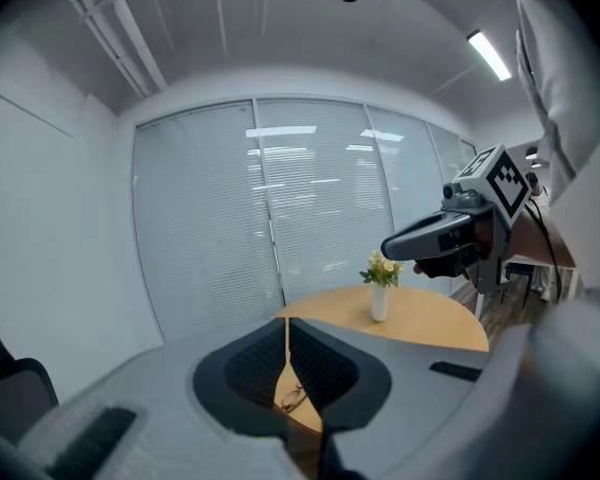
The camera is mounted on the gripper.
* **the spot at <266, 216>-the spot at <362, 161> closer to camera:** the spot at <266, 216>
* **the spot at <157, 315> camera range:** 35.8 inches
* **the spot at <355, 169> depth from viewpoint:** 50.1 inches
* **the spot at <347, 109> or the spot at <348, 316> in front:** the spot at <348, 316>
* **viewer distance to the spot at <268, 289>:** 44.7 inches
